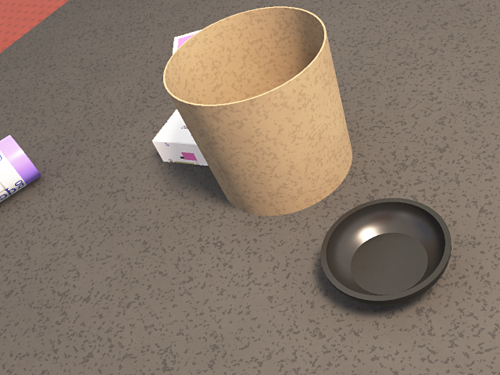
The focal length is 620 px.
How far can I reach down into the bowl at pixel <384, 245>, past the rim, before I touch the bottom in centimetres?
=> 1.7 centimeters
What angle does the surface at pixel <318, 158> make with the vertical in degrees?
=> 2°
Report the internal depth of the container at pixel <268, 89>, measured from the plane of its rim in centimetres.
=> 10.4 centimeters
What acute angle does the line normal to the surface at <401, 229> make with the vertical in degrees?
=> 31°
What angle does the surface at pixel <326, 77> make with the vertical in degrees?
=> 2°
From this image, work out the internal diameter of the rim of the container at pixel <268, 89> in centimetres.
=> 11.7 centimeters
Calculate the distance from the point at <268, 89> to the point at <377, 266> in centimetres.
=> 19.6 centimeters
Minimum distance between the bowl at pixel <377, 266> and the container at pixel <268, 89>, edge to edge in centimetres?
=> 4.4 centimeters
